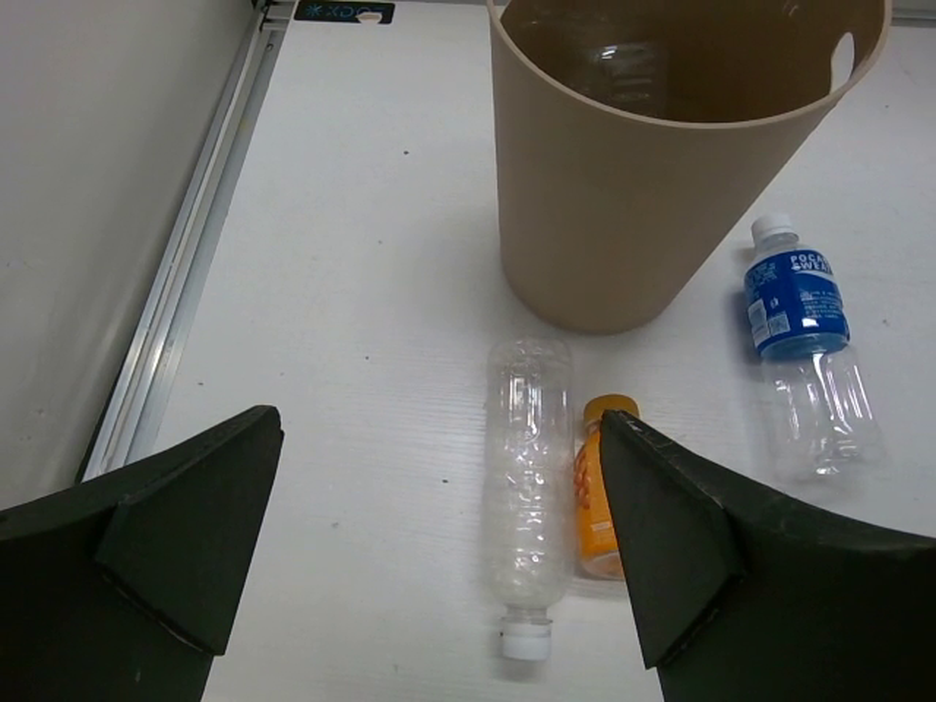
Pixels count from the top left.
<question>If a person has spotted the blue-labelled bottle at pixel (824, 432), is looking rightward in the picture the right advice for finding the orange bottle at pixel (600, 556)?
Options: no | yes</question>
<answer>no</answer>
<question>If a tracker's offset is estimated x minus true x (rightward positive), and it put the estimate on the blue-labelled bottle at pixel (824, 432) when the truth was the orange bottle at pixel (600, 556), is the offset negative or positive?
Options: negative | positive</question>
<answer>positive</answer>
